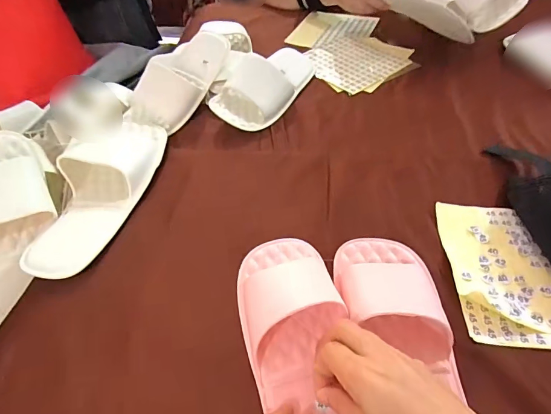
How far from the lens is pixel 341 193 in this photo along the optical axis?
493mm

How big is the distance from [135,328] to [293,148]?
1.046 ft

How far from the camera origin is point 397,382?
248 millimetres

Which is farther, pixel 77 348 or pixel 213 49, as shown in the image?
pixel 213 49

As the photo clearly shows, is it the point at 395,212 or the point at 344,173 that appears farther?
the point at 344,173

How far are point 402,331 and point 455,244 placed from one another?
0.129 meters

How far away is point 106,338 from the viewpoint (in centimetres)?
38.3

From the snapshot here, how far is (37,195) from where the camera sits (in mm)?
488

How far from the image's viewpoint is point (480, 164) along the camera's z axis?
1.656 ft

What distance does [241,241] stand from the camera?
0.462 m

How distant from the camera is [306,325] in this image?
0.364 m

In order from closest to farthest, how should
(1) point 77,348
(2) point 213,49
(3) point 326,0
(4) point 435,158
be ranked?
(1) point 77,348 < (4) point 435,158 < (2) point 213,49 < (3) point 326,0

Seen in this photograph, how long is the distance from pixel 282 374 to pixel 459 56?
25.69 inches

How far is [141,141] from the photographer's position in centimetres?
54.3

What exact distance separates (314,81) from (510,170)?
35.0 cm

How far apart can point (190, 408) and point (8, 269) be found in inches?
11.78

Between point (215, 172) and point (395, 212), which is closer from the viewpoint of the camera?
point (395, 212)

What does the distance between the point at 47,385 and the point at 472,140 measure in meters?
0.593

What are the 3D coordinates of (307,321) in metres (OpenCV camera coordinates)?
(0.031, 0.111, 0.367)

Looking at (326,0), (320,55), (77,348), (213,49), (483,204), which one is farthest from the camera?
(326,0)

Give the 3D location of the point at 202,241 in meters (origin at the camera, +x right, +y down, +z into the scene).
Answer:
(-0.090, 0.043, 0.464)

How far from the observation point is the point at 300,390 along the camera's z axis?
1.070ft

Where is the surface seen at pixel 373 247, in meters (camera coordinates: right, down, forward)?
(0.107, 0.045, 0.414)
